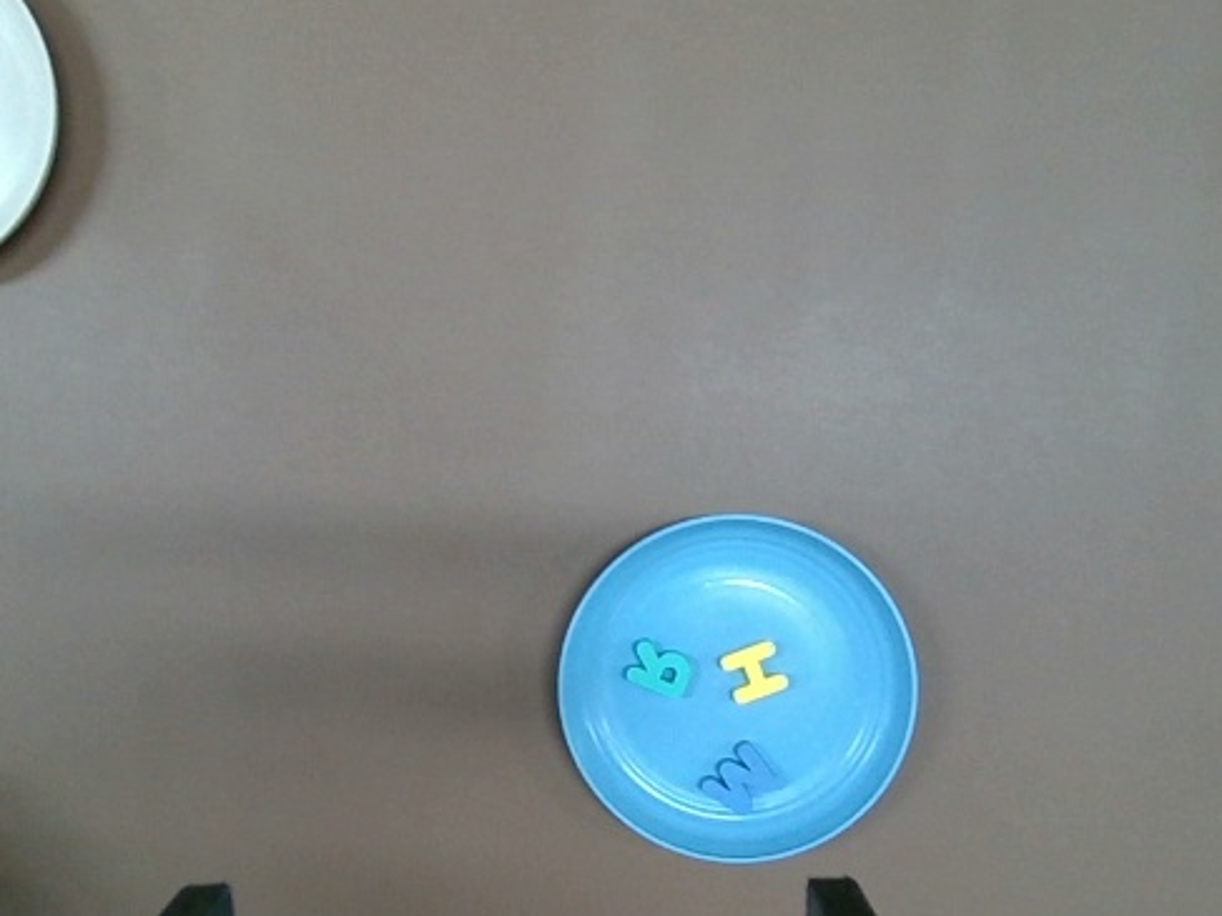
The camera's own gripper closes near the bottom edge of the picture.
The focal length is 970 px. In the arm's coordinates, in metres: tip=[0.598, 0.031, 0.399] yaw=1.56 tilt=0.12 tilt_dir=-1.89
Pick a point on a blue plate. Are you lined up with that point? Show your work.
Blue plate: at (736, 656)
Where the gripper would land: (641, 591)
Gap right in the picture ≈ 0.053 m
Gap up in the picture ≈ -0.037 m
Picture right, in the arm's axes = (cos(yaw), sin(yaw)) = (cos(1.56), sin(1.56)) = (0.011, 1.000)
Picture up, in the arm's axes = (-sin(yaw), cos(yaw)) = (-1.000, 0.011)
Move = gap right · picture right + gap up · picture up = 0.053 · (0.011, 1.000) + (-0.037) · (-1.000, 0.011) = (0.038, 0.053) m
Goal = tip + move = (0.598, 0.031) + (0.038, 0.053) = (0.636, 0.084) m
Length of the move = √(0.038² + 0.053²) = 0.065 m
Lined up (within 0.02 m)? 0.065 ≥ 0.02, so no
